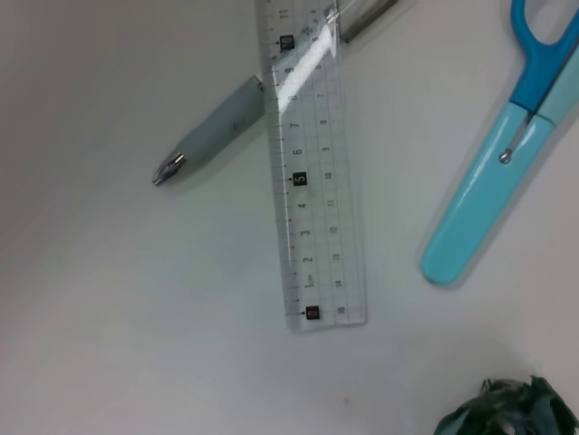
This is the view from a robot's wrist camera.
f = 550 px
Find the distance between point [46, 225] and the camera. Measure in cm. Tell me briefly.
The range from the camera to point [46, 225] is 21.9 cm.
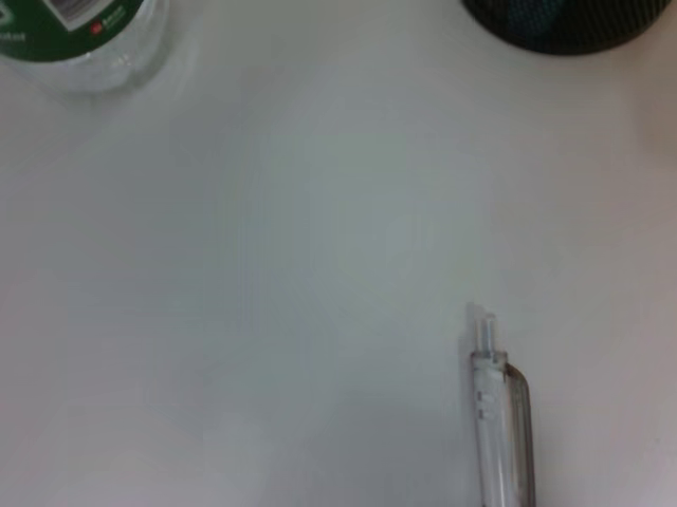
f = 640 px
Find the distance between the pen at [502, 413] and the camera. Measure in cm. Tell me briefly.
The range from the camera to the pen at [502, 413] is 18.9 cm.
